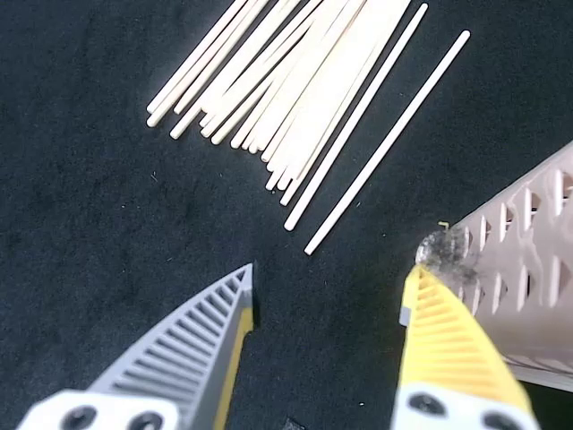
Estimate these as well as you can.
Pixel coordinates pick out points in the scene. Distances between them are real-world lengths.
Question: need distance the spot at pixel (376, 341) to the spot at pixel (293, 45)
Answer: As the crow flies, the spot at pixel (376, 341) to the spot at pixel (293, 45) is 0.197 meters.

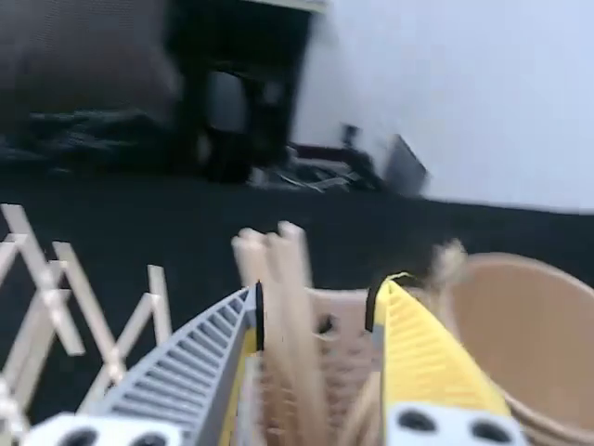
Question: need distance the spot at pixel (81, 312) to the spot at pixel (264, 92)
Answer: As the crow flies, the spot at pixel (81, 312) to the spot at pixel (264, 92) is 1.646 meters.

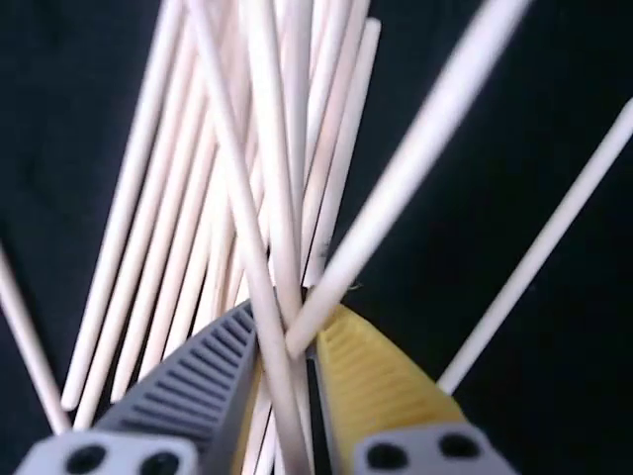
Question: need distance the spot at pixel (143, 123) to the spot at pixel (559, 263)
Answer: As the crow flies, the spot at pixel (143, 123) to the spot at pixel (559, 263) is 0.131 meters.

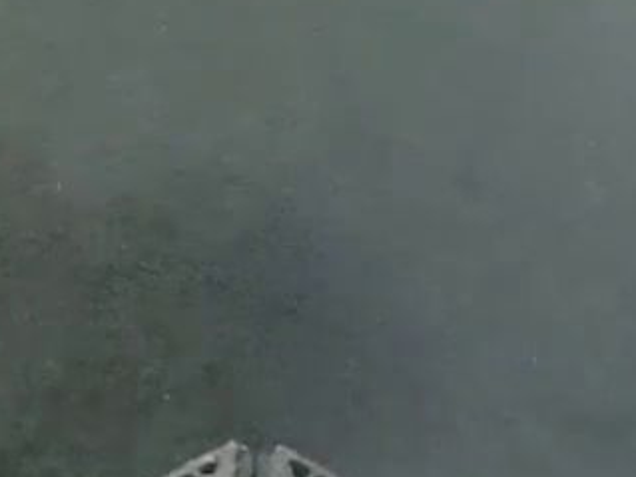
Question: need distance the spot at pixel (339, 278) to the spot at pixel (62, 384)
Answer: As the crow flies, the spot at pixel (339, 278) to the spot at pixel (62, 384) is 0.096 meters.

